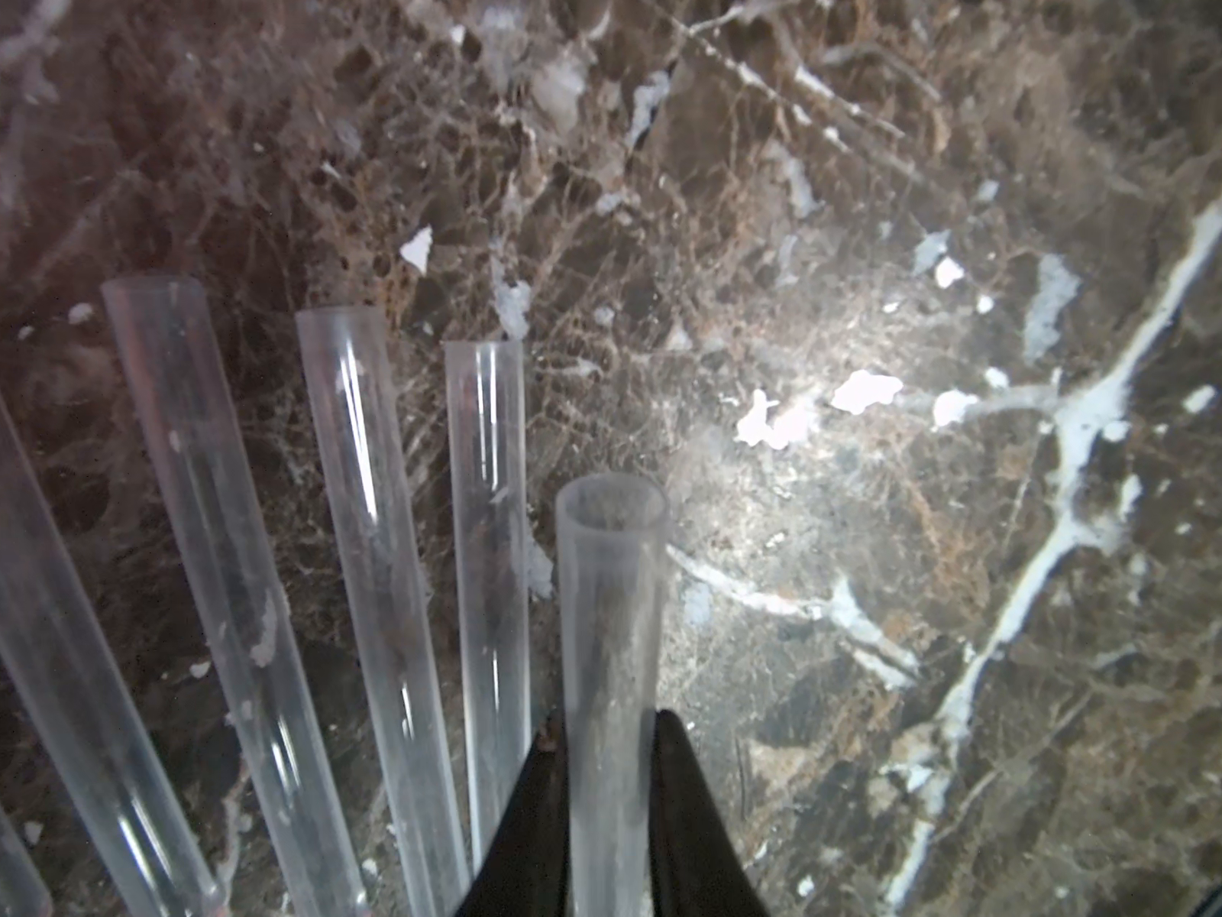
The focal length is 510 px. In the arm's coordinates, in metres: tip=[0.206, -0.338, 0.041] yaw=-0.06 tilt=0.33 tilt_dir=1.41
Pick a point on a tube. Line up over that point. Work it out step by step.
Tube: at (156, 307)
Where the gripper would land: (597, 658)
Offset right in the image ≈ -0.091 m
Offset up in the image ≈ 0.076 m
Image right, in the arm's axes = (cos(yaw), sin(yaw)) = (cos(-0.06), sin(-0.06)) = (0.998, -0.060)
Image up, in the arm's axes = (-sin(yaw), cos(yaw)) = (0.060, 0.998)
Move = offset right * image right + offset up * image up = -0.091 * (0.998, -0.060) + 0.076 * (0.060, 0.998) = (-0.086, 0.081) m
Target = tip + move = (0.206, -0.338) + (-0.086, 0.081) = (0.120, -0.257) m
Distance to move = sqrt((-0.086)^2 + 0.081^2) = 0.118 m
Lined up before moving (within 0.02 m)? 0.118 >= 0.02, so no
